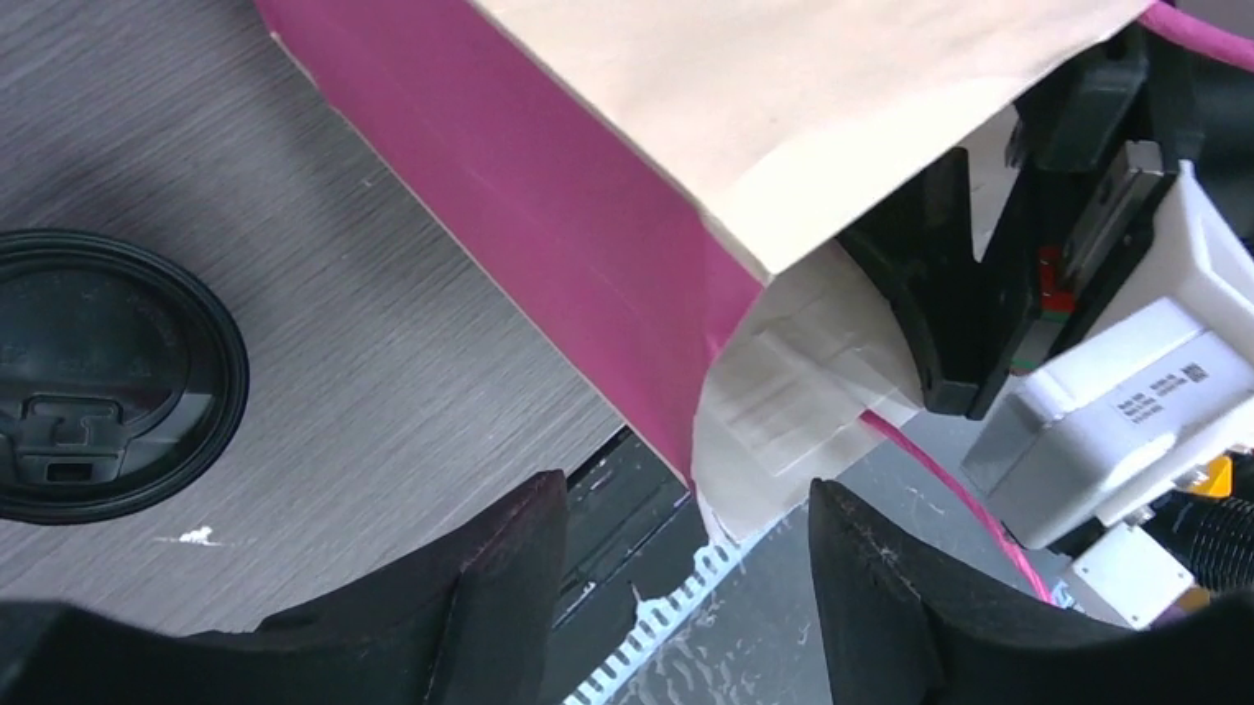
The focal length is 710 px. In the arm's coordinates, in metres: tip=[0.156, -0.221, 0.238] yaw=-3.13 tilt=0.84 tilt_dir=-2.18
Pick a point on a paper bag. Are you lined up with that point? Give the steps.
Paper bag: pixel (746, 94)
Spot straight below the gripper: (429, 350)
Error right in the image ~ -0.013 m (as if seen from straight overhead; perspective puts the point's pixel right of the landing spot)
Error up in the image ~ 0.069 m
Image right, in the arm's axes = (cos(yaw), sin(yaw)) = (cos(-3.13), sin(-3.13)) = (-1.000, -0.012)
Image up, in the arm's axes = (-sin(yaw), cos(yaw)) = (0.012, -1.000)
Move = error right * image right + error up * image up = -0.013 * (-1.000, -0.012) + 0.069 * (0.012, -1.000) = (0.014, -0.069) m
Goal = tip + move = (0.156, -0.221) + (0.014, -0.069) = (0.170, -0.290) m
Length of the move = sqrt(0.014**2 + (-0.069)**2) = 0.070 m
Lined up (within 0.02 m)? 0.070 >= 0.02, so no
